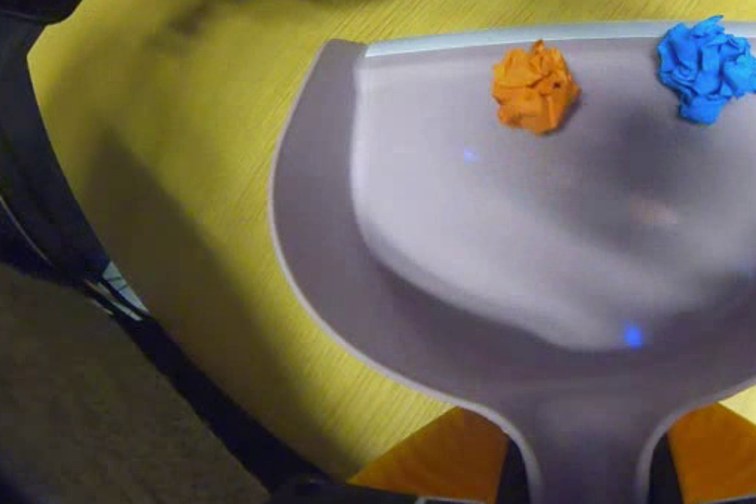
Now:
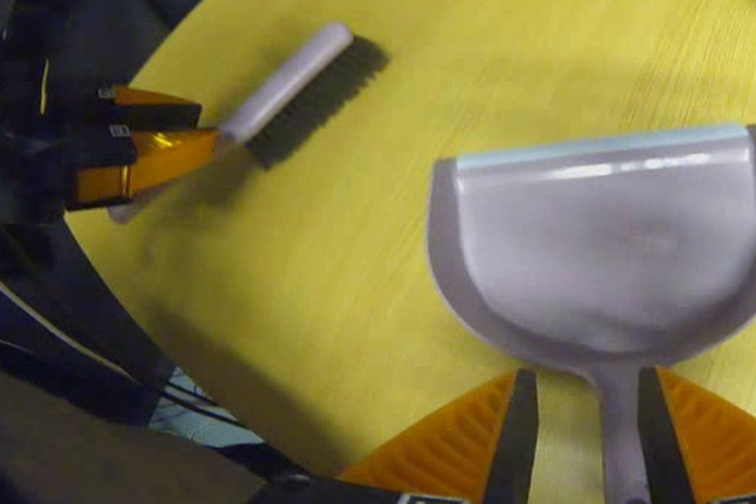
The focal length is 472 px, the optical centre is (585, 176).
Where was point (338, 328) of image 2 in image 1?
[226, 197]
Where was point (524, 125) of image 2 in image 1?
out of view
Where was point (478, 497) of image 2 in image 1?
on the gripper
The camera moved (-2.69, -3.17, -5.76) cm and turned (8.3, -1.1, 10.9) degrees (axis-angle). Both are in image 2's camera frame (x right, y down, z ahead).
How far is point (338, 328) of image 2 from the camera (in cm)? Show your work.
In image 1: (226, 197)
Lens distortion: too large to triangulate
Depth ≈ 26.2 cm
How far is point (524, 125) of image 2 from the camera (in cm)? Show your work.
In image 1: out of view, so can't triangulate
Depth ≈ 32.1 cm
